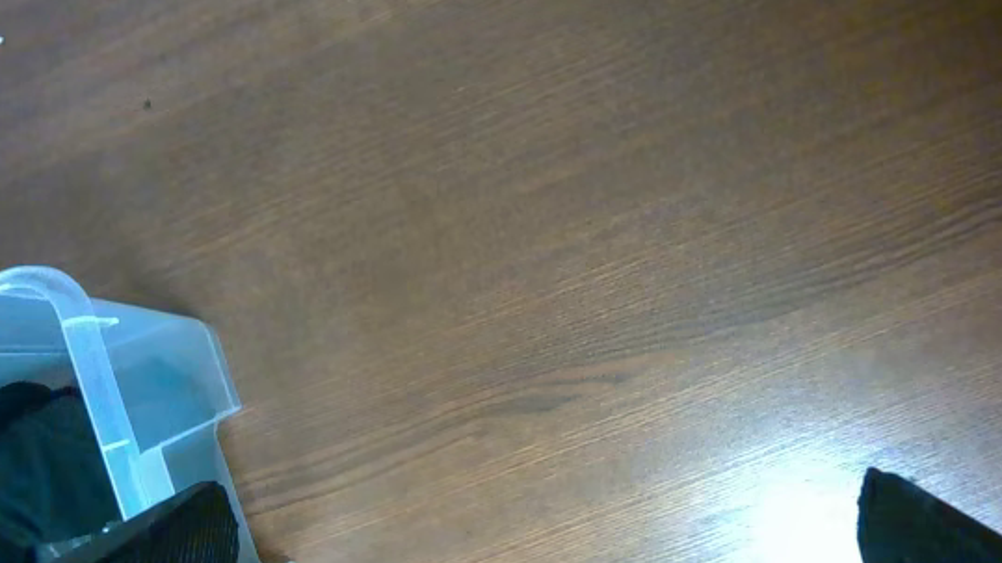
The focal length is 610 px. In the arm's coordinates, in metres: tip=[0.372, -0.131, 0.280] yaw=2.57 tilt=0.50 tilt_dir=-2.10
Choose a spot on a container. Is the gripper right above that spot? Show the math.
Container: at (19, 326)
Going straight down, the gripper lands at: (534, 382)
Error right in the picture ≈ -0.267 m
Error up in the picture ≈ 0.032 m
Picture right, in the arm's axes = (cos(yaw), sin(yaw)) = (cos(2.57), sin(2.57)) = (-0.841, 0.541)
Picture up, in the arm's axes = (-sin(yaw), cos(yaw)) = (-0.541, -0.841)
Move = error right × picture right + error up × picture up = -0.267 × (-0.841, 0.541) + 0.032 × (-0.541, -0.841) = (0.207, -0.171) m
Goal = tip + move = (0.372, -0.131) + (0.207, -0.171) = (0.579, -0.302) m
Length of the move = √(0.207² + (-0.171)²) = 0.268 m
Lined up (within 0.02 m)? 0.268 ≥ 0.02, so no
